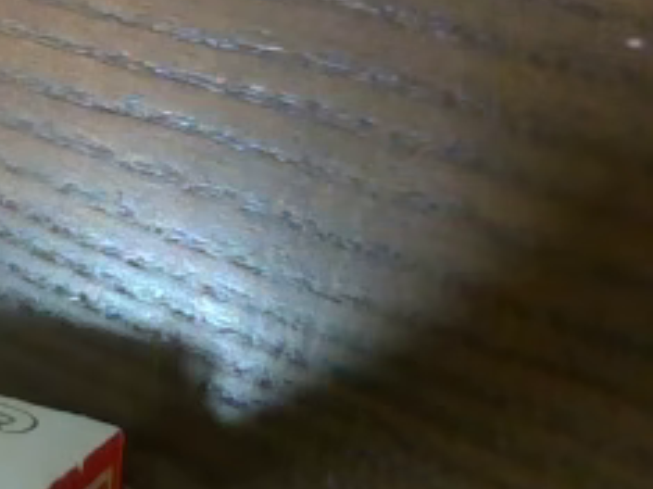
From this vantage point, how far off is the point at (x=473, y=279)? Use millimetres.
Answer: 95 mm.
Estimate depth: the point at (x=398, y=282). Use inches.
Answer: 3.8 in.
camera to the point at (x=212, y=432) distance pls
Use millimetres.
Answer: 101 mm.
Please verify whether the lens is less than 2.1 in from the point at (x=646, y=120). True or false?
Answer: False.
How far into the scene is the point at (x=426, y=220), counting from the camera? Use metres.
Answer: 0.095 m.
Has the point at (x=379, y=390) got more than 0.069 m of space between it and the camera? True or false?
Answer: True.
